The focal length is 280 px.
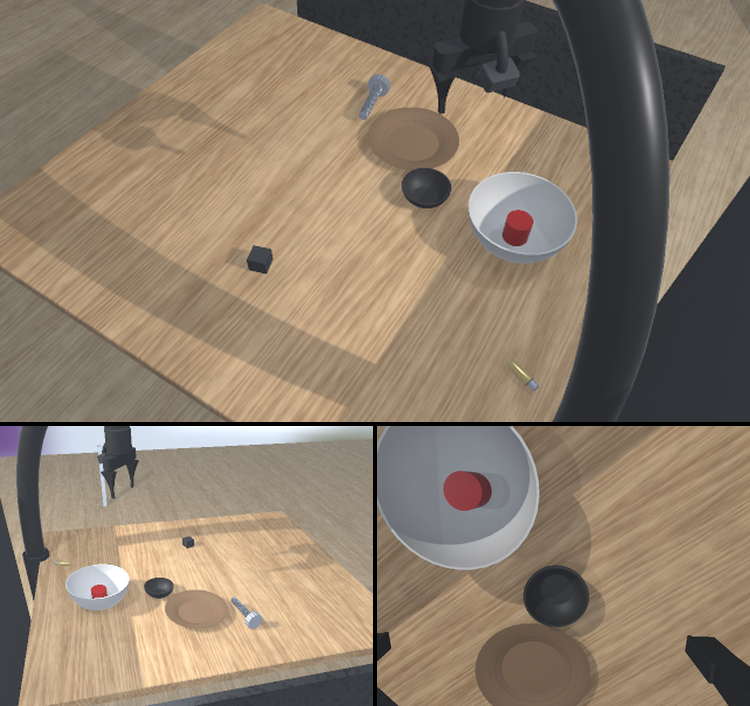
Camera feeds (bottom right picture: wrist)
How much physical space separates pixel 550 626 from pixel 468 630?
13.8 cm

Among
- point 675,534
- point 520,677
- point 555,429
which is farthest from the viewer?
point 520,677

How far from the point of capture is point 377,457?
0.298 metres

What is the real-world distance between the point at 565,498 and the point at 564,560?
0.087 meters

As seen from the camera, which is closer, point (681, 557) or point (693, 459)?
point (693, 459)

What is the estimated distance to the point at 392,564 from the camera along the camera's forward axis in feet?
1.355

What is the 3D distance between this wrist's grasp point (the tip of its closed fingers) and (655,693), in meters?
0.463

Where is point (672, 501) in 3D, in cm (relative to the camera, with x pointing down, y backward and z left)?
(-8.8, -38.2, -14.9)

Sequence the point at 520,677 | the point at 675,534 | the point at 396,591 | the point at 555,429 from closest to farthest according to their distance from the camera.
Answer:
the point at 555,429
the point at 675,534
the point at 396,591
the point at 520,677

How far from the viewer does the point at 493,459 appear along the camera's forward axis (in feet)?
1.192

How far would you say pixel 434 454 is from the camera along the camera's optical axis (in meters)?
0.351

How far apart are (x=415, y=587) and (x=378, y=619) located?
86mm

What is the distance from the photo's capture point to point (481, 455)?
0.363 m

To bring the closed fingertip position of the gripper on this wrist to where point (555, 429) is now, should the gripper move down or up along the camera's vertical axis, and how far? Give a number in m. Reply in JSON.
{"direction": "up", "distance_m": 0.199}

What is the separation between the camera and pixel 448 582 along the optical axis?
42.0 centimetres

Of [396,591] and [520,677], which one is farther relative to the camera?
[520,677]

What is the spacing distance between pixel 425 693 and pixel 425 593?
0.188 m

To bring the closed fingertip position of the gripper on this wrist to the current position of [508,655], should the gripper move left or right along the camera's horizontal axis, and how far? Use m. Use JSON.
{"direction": "left", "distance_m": 0.080}

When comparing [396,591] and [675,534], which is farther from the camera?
[396,591]

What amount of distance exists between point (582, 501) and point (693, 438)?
162 mm

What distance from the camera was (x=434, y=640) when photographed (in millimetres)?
450

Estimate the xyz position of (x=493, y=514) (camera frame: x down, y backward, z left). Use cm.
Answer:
(-7.0, -38.5, 9.7)

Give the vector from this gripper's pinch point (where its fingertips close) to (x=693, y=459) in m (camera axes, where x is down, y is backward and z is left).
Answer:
(-0.163, -0.279, -0.179)

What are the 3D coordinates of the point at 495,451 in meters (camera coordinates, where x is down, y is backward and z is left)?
(-0.146, -0.354, 0.085)

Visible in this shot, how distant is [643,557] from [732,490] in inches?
5.78

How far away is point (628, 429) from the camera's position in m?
0.357

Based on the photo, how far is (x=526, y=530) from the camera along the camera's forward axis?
33.3 cm
